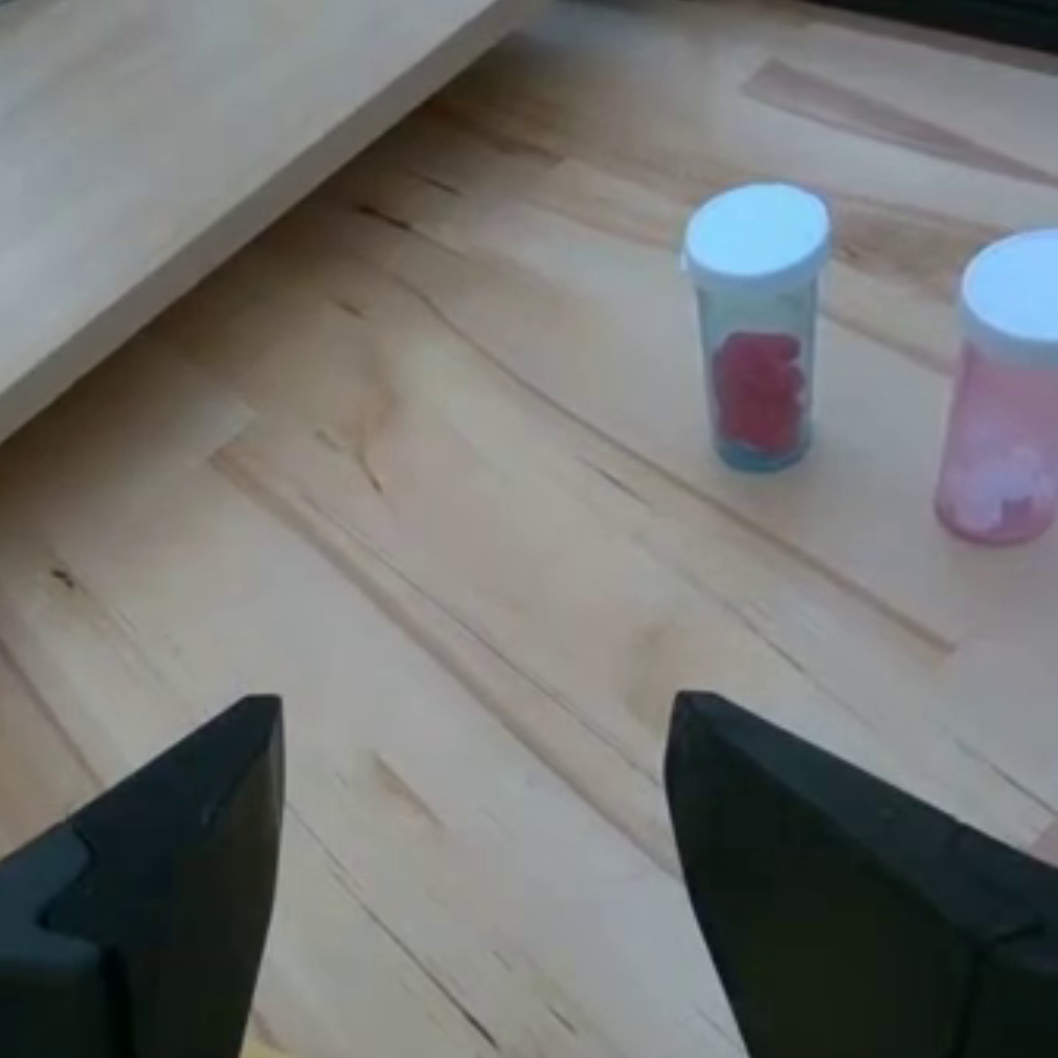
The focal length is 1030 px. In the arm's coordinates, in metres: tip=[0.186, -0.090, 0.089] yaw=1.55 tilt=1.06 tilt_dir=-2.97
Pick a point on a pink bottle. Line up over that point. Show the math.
Pink bottle: pixel (1053, 290)
Where the gripper would land: (633, 996)
Gap right in the picture ~ 0.092 m
Gap up in the picture ~ 0.089 m
Picture right, in the arm's axes = (cos(yaw), sin(yaw)) = (cos(1.55), sin(1.55)) = (0.021, 1.000)
Picture up, in the arm's axes = (-sin(yaw), cos(yaw)) = (-1.000, 0.021)
Move = gap right * picture right + gap up * picture up = 0.092 * (0.021, 1.000) + 0.089 * (-1.000, 0.021) = (-0.087, 0.094) m
New position = tip + move = (0.186, -0.090) + (-0.087, 0.094) = (0.099, 0.004) m
Length of the move = sqrt((-0.087)**2 + 0.094**2) = 0.128 m
Already lined up (within 0.02 m)? 0.128 >= 0.02, so no
